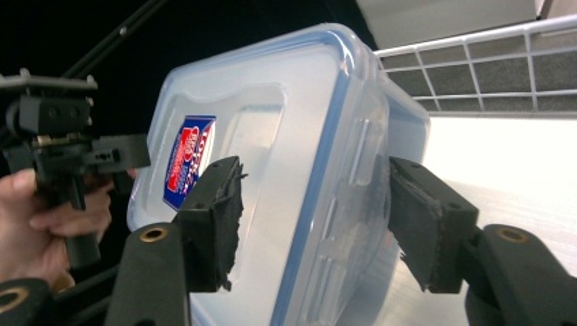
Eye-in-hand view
real distance the point at [317, 18] to the point at [166, 251] - 133.1 cm
viewer distance to the point at [44, 235] - 25.1 cm
distance from camera to the point at [321, 262] - 8.9 cm
